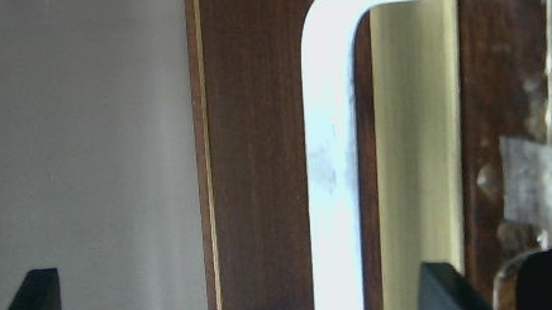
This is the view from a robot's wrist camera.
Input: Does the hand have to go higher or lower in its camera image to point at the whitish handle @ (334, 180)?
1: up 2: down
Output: 1
